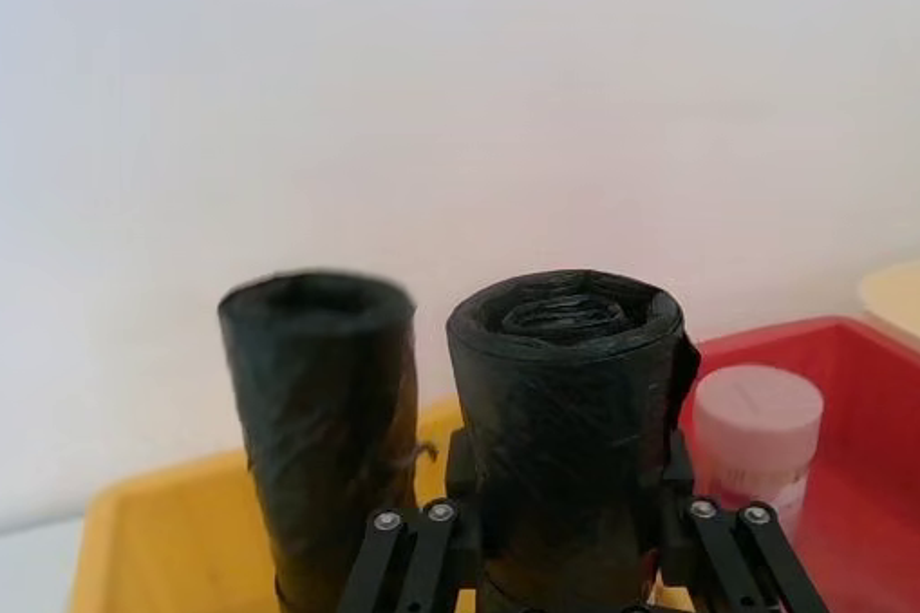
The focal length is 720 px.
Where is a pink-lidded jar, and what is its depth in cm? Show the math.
Location: (754, 411)
Endpoints: (695, 432), (811, 460)
Apparent span = √((811 − 695)² + (460 − 432)²) = 119 px
Actual span ≈ 4.6 cm
Distance from the camera = focal length × actual span / apparent span = 720 × 4.6 / 119 = 27.8 cm
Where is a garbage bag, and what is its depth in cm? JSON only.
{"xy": [573, 364], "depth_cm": 13.2}
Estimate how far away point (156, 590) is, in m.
0.282
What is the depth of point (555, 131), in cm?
37.5
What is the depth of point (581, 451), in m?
0.142
